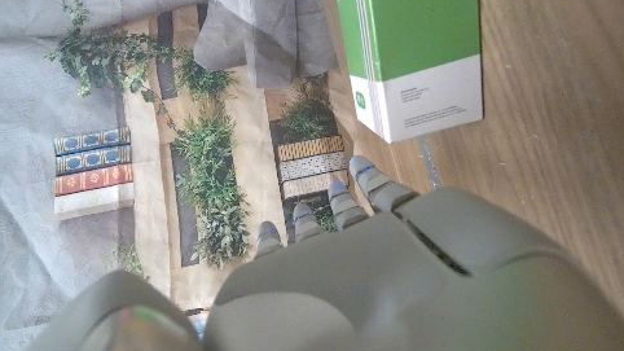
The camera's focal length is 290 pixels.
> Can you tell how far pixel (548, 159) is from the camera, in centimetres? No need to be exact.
Around 14 cm
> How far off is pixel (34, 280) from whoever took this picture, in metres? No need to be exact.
Around 0.49 m
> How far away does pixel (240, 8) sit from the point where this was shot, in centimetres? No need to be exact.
Around 58 cm
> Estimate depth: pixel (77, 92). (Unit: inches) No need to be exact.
Around 21 in
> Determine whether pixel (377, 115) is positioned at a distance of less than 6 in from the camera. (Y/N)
N
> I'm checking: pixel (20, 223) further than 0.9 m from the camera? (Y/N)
N
